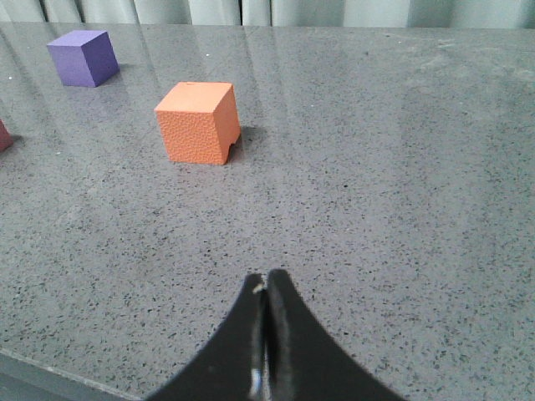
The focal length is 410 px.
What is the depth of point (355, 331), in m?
0.256
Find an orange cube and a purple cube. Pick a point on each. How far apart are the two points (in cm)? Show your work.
Orange cube: pixel (197, 113), depth ≈ 37.7 cm
Purple cube: pixel (82, 54), depth ≈ 56.2 cm
Difference in the image plane ≈ 21.7 cm
Depth difference = 56.2 − 37.7 = 18.5 cm
Straight-line distance = √(difference in the image plane² + depth difference²) = √(21.7² + 18.5²) = 28.5 cm
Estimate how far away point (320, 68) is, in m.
0.572
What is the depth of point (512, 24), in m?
0.620
